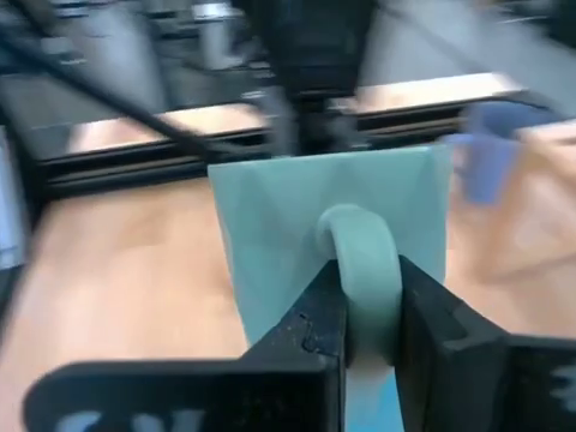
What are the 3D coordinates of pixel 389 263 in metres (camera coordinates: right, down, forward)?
(0.023, 0.011, 0.086)

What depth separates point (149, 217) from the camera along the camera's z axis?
489mm

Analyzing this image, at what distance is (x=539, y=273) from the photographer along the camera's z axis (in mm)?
382

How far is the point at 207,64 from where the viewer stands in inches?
87.40

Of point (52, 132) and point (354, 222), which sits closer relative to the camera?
point (354, 222)

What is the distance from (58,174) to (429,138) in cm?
51.4

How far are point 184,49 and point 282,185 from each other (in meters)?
2.404

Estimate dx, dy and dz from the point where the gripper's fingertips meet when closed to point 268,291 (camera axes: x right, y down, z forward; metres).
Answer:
(-0.026, 0.005, 0.019)

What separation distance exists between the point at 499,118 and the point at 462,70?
2.498 metres

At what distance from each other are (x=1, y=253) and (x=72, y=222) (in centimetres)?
7.7

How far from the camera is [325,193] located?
112 mm

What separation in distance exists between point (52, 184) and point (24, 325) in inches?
7.96

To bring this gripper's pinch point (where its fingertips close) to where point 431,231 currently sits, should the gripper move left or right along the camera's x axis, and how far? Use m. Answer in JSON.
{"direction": "right", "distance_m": 0.027}

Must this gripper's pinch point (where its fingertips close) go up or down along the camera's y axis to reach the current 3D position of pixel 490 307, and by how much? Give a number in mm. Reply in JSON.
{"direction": "down", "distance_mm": 70}

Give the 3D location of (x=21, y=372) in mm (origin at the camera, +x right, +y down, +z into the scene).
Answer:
(-228, 135, 351)

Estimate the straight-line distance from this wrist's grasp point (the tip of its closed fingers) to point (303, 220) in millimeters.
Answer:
24

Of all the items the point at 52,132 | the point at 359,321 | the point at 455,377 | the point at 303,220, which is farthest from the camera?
the point at 52,132

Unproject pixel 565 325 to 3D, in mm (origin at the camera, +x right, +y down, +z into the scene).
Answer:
(257, 102, 338)

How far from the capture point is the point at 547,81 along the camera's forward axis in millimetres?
2423

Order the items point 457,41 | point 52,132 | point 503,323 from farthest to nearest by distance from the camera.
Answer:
point 457,41, point 52,132, point 503,323

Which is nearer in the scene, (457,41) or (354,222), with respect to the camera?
(354,222)

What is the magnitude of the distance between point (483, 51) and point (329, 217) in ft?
10.822

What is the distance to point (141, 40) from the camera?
213.8 cm

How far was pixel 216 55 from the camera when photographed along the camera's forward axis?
2233 mm

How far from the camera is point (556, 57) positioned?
267.1 centimetres

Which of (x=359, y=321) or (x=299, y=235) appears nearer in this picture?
(x=359, y=321)

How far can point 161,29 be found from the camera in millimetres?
2198
